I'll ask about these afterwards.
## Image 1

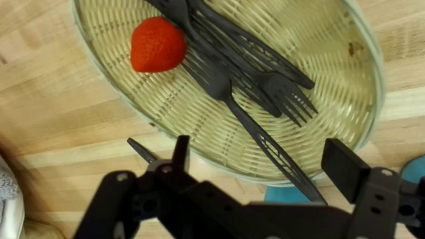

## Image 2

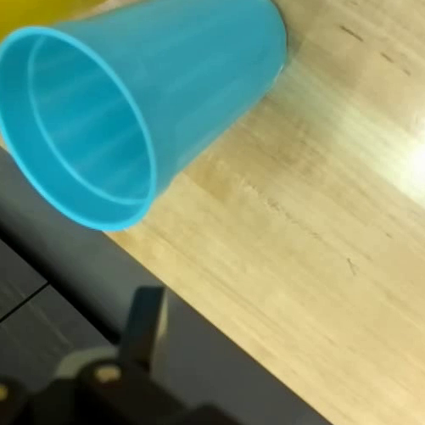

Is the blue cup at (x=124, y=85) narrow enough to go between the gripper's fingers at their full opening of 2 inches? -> no
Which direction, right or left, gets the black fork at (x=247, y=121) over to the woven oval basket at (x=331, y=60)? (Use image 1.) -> right
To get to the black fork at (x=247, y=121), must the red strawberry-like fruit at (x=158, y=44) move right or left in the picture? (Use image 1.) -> right
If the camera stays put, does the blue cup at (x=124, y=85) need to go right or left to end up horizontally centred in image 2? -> right
